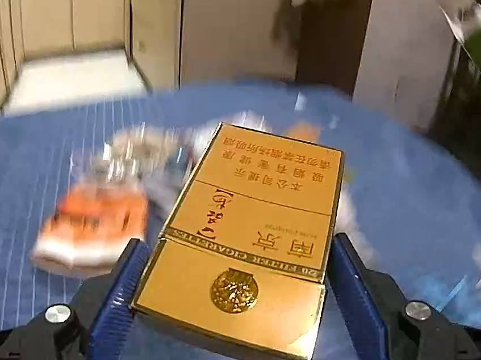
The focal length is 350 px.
The estimated width of the gold cigarette box is 6cm.
